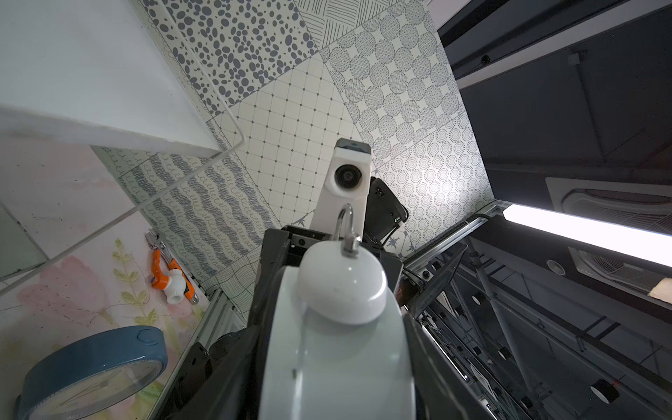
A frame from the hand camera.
How far away from the viewer does point (253, 162) sit (centimeters)? 68
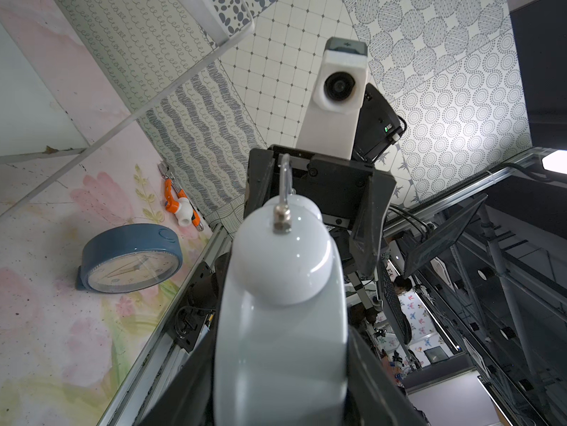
How far away from the viewer does point (27, 268) sit (centimeters)? 28
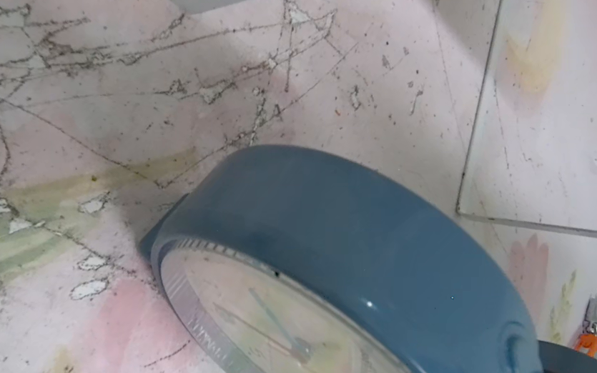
How far away from the viewer does point (420, 18) sit (centimeters)? 34
